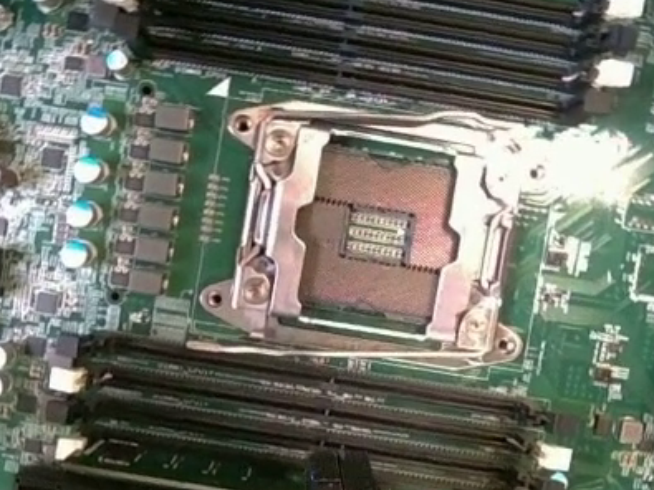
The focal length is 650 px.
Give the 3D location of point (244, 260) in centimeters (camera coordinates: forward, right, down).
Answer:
(20.2, -2.6, 0.5)

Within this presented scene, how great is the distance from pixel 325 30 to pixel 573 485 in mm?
164

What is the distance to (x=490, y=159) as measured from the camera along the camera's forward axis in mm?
207

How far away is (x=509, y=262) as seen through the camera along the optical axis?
0.684 feet

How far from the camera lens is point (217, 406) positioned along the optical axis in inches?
7.95

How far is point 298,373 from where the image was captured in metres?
0.202

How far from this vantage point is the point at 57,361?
7.77 inches

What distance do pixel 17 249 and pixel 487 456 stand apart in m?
0.163

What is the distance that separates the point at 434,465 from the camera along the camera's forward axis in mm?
204

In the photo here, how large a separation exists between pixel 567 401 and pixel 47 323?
168 millimetres

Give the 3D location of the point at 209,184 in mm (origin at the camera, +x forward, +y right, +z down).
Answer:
(205, -37, -19)

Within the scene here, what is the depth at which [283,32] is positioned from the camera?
0.674ft

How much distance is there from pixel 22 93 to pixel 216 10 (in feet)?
0.219

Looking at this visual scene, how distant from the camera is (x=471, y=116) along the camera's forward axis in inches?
8.04

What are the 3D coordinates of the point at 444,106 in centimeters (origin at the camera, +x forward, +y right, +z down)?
(20.8, 3.6, -4.3)

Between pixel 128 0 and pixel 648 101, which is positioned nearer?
pixel 128 0

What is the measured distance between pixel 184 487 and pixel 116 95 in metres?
0.124

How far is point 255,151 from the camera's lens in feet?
0.667

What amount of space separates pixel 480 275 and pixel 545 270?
22 millimetres
